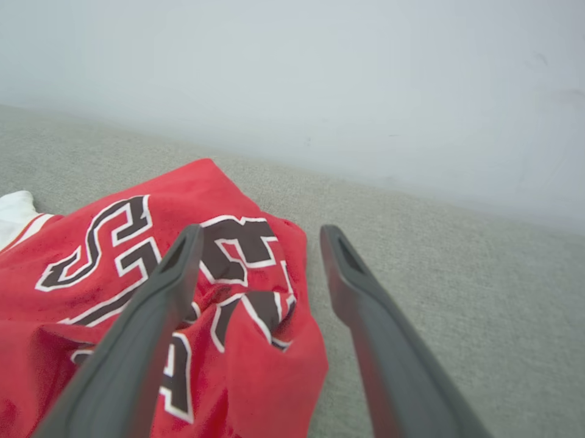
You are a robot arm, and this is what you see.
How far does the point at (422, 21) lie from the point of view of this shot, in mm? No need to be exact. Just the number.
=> 322
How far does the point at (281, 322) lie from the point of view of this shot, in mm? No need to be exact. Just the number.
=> 148
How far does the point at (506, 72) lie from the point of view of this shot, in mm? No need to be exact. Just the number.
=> 337
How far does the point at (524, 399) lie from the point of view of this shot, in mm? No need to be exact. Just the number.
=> 179
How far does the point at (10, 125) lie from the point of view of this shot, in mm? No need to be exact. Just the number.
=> 317
